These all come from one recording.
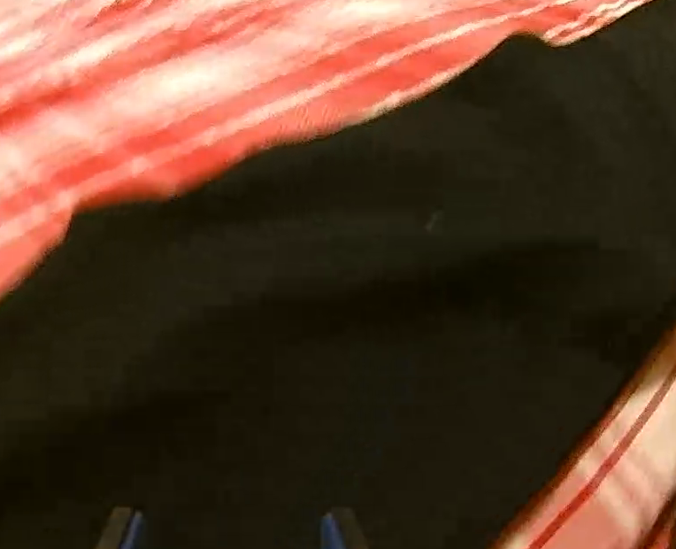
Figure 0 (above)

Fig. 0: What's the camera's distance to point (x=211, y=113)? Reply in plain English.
Its depth is about 29.5 cm.
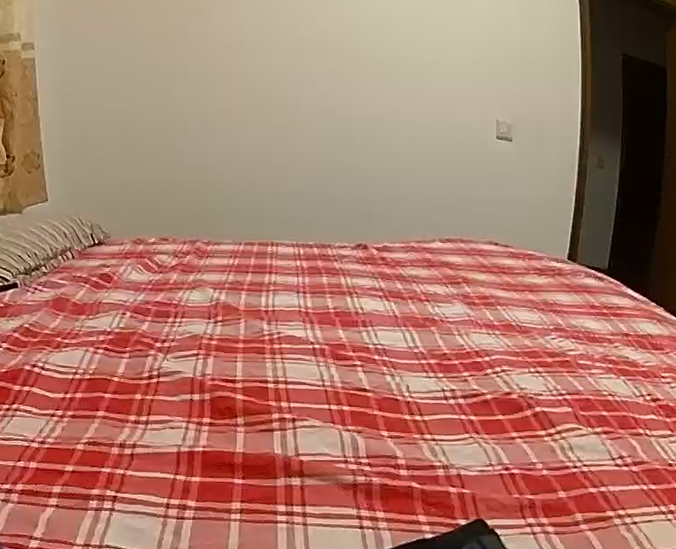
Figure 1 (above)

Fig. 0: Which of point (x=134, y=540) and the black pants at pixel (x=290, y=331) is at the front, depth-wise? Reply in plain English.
That's point (x=134, y=540).
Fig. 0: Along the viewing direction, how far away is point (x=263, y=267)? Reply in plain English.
Around 18.2 cm.
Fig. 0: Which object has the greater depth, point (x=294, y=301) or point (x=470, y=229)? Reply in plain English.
Point (x=470, y=229), by depth.
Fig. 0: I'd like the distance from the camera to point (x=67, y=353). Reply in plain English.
Roughly 15.4 cm from the viewpoint.
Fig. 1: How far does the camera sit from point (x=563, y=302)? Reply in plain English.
I'd estimate 120.3 cm.
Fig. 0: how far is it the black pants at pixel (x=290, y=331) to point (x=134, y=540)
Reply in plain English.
Close to 8.4 cm.
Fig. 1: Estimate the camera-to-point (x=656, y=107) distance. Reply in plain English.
I'd say 389.4 cm.
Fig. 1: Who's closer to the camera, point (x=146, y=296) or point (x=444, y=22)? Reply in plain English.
Point (x=146, y=296) sits closer.
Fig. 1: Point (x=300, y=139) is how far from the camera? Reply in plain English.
236.8 cm from the camera.
